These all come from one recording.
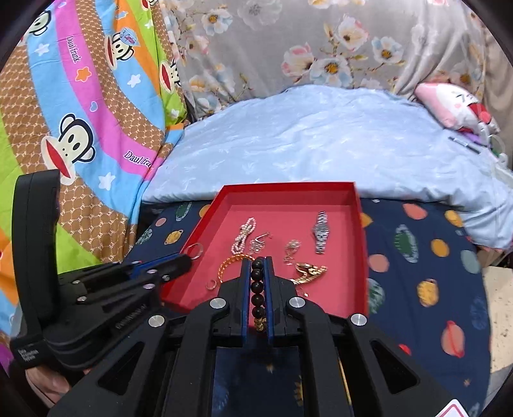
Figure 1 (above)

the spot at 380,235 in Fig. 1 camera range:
10.2in.
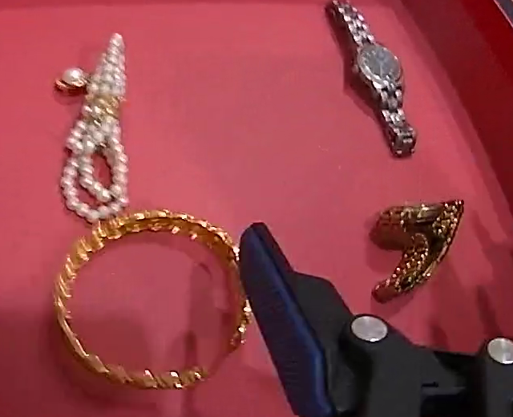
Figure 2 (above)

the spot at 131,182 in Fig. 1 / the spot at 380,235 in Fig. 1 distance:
24.0in.
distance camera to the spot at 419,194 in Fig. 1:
10.6in.
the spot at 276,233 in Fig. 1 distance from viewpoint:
12.5in.
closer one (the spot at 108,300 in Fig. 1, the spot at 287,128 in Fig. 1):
The spot at 108,300 in Fig. 1.
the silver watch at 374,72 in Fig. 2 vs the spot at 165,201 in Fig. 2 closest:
The spot at 165,201 in Fig. 2.
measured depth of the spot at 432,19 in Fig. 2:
9.4in.
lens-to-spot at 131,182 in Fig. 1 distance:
19.2in.
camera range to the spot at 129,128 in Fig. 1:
22.0in.
